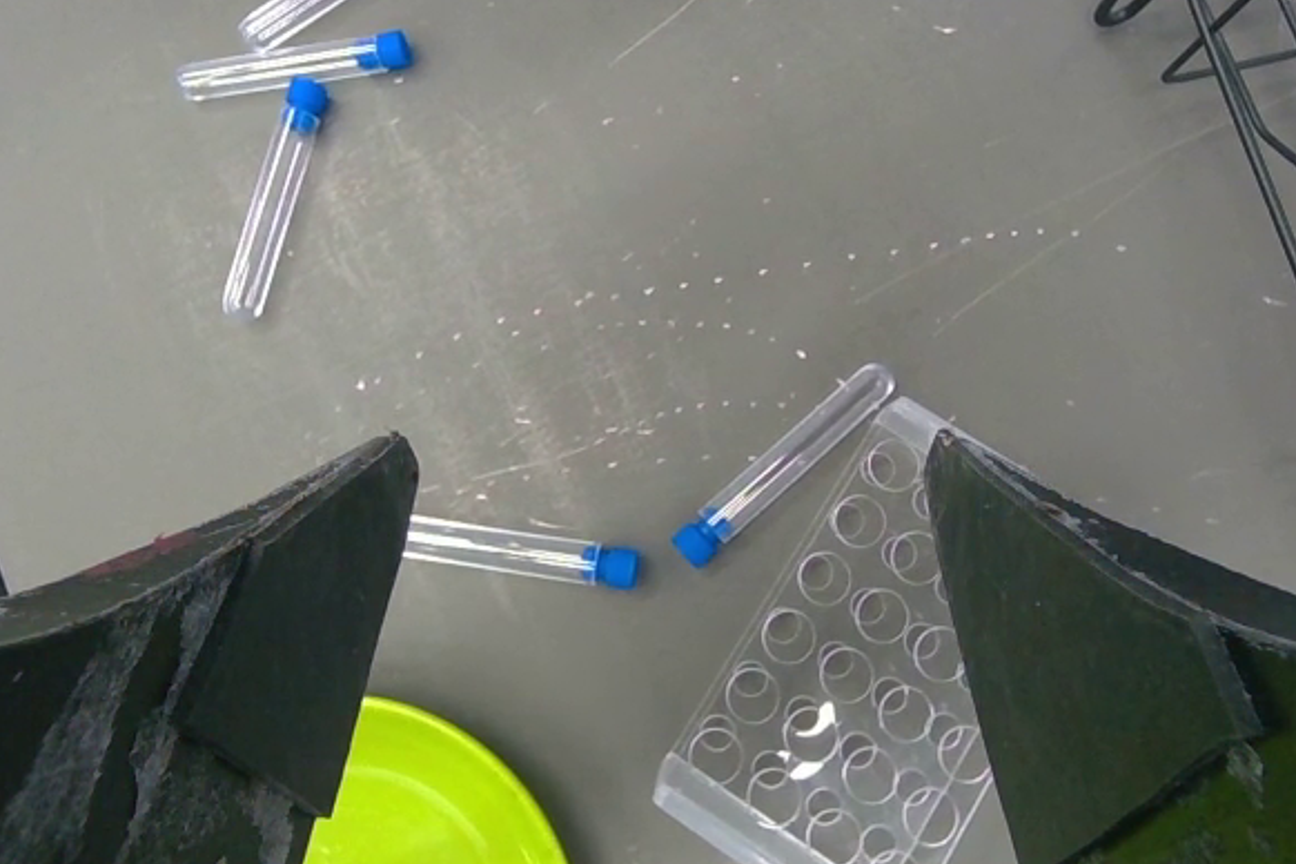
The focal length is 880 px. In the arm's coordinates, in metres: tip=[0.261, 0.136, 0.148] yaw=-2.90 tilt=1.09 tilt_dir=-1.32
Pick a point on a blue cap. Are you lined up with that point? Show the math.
Blue cap: pixel (698, 542)
Spot straight below the gripper: (680, 504)
Error right in the picture ≈ 0.005 m
Error up in the picture ≈ -0.012 m
Picture right, in the arm's axes = (cos(yaw), sin(yaw)) = (cos(-2.90), sin(-2.90)) = (-0.971, -0.239)
Picture up, in the arm's axes = (-sin(yaw), cos(yaw)) = (0.239, -0.971)
Move = error right × picture right + error up × picture up = 0.005 × (-0.971, -0.239) + (-0.012) × (0.239, -0.971) = (-0.008, 0.010) m
New position = tip + move = (0.261, 0.136) + (-0.008, 0.010) = (0.253, 0.146) m
Length of the move = √((-0.008)² + 0.010²) = 0.013 m
Lined up (within 0.02 m)? 0.013 < 0.02, so yes
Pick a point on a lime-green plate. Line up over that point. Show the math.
Lime-green plate: pixel (430, 807)
Spot straight below the gripper: (680, 504)
Error right in the picture ≈ -0.076 m
Error up in the picture ≈ -0.091 m
Picture right, in the arm's axes = (cos(yaw), sin(yaw)) = (cos(-2.90), sin(-2.90)) = (-0.971, -0.239)
Picture up, in the arm's axes = (-sin(yaw), cos(yaw)) = (0.239, -0.971)
Move = error right × picture right + error up × picture up = -0.076 × (-0.971, -0.239) + (-0.091) × (0.239, -0.971) = (0.052, 0.107) m
New position = tip + move = (0.261, 0.136) + (0.052, 0.107) = (0.313, 0.243) m
Length of the move = √(0.052² + 0.107²) = 0.119 m
Lined up before the move (within 0.02 m)? 0.119 ≥ 0.02, so no
